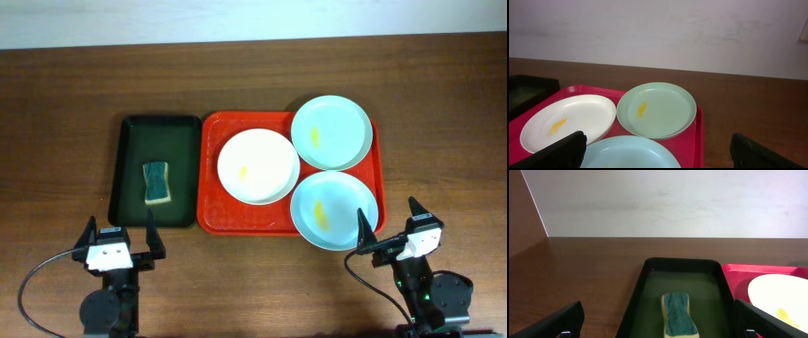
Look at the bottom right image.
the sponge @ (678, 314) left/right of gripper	right
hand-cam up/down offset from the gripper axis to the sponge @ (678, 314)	13.3 cm down
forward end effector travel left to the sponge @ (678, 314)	11.5 cm
